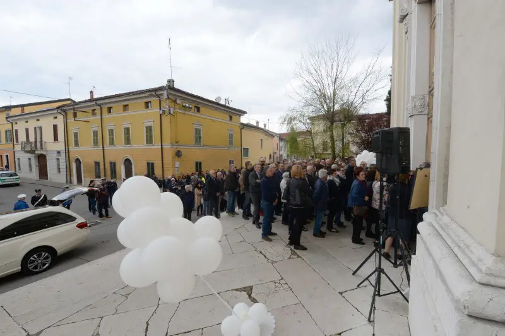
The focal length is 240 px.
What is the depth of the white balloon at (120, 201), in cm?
229.1
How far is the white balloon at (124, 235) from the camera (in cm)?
221.7
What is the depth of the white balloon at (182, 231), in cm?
241.2
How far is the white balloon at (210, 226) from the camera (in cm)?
260.5
